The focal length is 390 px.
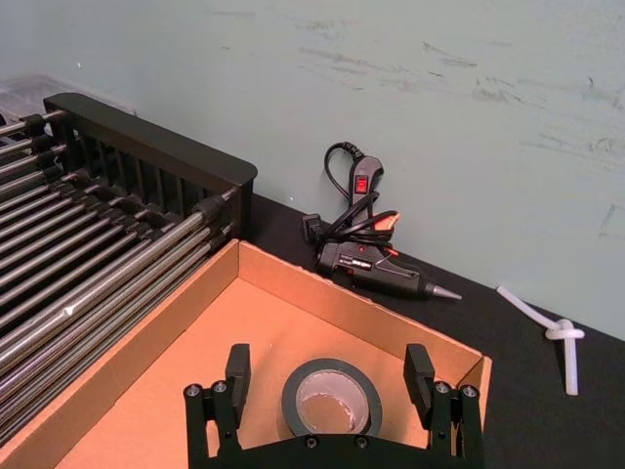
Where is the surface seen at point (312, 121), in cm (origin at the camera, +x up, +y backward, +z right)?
(10.7, -34.6, -0.3)

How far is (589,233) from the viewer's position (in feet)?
0.946

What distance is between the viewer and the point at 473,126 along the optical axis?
0.285 meters

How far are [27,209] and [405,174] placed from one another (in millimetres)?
333

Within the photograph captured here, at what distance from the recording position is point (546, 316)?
336 millimetres

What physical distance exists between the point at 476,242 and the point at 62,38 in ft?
1.647

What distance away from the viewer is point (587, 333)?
1.082ft

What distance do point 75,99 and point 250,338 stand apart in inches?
10.68

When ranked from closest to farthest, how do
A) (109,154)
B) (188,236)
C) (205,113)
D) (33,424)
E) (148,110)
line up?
1. (33,424)
2. (188,236)
3. (109,154)
4. (205,113)
5. (148,110)

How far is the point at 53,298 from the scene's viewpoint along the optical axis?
0.277m

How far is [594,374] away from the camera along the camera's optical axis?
0.298m

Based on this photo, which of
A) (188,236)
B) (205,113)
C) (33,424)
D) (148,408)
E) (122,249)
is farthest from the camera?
(205,113)

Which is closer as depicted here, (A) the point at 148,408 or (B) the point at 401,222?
(A) the point at 148,408

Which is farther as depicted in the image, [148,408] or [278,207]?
[278,207]

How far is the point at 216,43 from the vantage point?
349 millimetres

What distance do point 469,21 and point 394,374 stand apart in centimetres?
24.6

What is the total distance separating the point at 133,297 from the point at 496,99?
0.904 feet

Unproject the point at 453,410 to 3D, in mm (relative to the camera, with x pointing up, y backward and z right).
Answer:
(-67, -151, 55)

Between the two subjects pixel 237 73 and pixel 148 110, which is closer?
pixel 237 73

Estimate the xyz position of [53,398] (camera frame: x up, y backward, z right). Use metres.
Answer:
(-0.081, -0.195, -0.134)

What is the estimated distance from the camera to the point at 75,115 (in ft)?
1.084

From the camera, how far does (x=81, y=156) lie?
374mm
